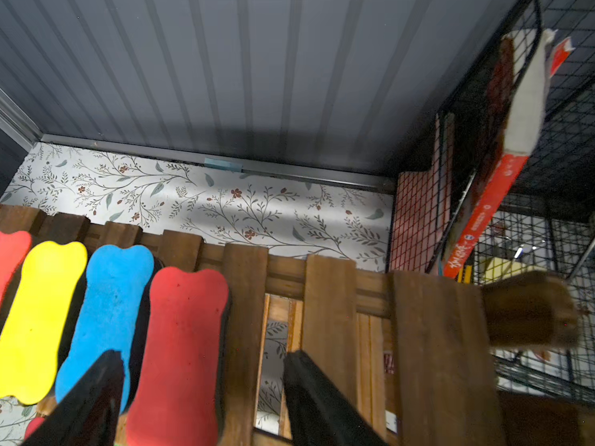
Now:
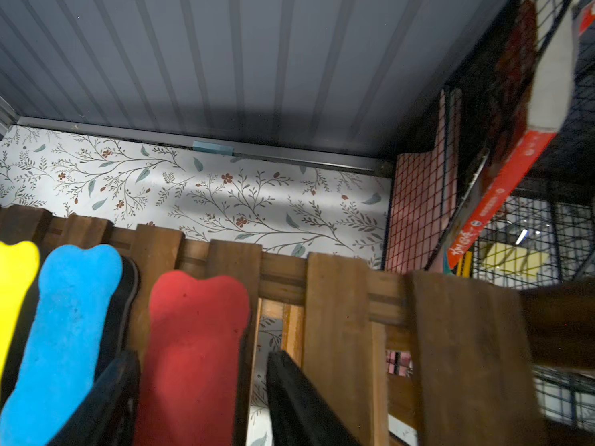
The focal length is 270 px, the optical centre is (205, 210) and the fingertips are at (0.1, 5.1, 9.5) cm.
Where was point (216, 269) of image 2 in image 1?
[230, 268]
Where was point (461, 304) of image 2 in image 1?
[432, 297]
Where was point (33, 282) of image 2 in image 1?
[82, 274]
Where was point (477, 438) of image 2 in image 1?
[442, 404]
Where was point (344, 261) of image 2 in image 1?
[337, 261]
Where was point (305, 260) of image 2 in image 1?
[304, 261]
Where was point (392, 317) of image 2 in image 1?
[376, 308]
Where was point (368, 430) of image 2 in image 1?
[355, 396]
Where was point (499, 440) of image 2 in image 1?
[460, 405]
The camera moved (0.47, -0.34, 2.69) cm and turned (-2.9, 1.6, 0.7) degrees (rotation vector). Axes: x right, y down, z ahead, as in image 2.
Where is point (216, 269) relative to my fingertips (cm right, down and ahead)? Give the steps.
In image 1: (230, 268)
Lens distortion: small
Without the rotation = (230, 268) rotated by (2.9, -1.6, -0.7) degrees = (223, 253)
Disparity in y = 253 - 269 = -16 px
Pixels from centre = 253 - 210 = 43 px
Depth = (focal length · move down - pixels from centre · move ahead) / disparity = (270 · (-0.34) - 43 · 2.69) / (-16) = (-91.8 - 115.67) / (-16) = -207.47 / (-16) = 13.0 cm
Right of the camera = (x - centre x) · depth / focal length = (216 - 205) · 13.0 / 270 = 0.5 cm
Down from the camera = (y - centre y) · depth / focal length = (269 - 210) · 13.0 / 270 = 2.8 cm
Offset = (right, down, depth) - fingertips = (0.5, 2.8, 13.0) - (0.1, 5.1, 9.5) = (0.4, -2.3, 3.5) cm
Would closing now pinch that exact spot? no
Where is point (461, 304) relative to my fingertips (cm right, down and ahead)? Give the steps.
In image 1: (432, 297)
Lens distortion: small
Without the rotation = (432, 297) rotated by (2.9, -1.6, -0.7) degrees = (417, 278)
Disparity in x = 417 - 461 = -44 px
Pixels from centre = 417 - 205 = 212 px
Depth = (focal length · move right - pixels from centre · move ahead) / disparity = (270 · 0.47 - 212 · 2.69) / (-44) = (126.9 - 570.28) / (-44) = -443.38 / (-44) = 10.1 cm
Right of the camera ≈ 9.6 cm
Down from the camera ≈ 3.3 cm
Offset = (right, down, depth) - fingertips = (9.6, 3.3, 10.1) - (0.1, 5.1, 9.5) = (9.5, -1.8, 0.6) cm
Would closing now pinch that exact spot? no
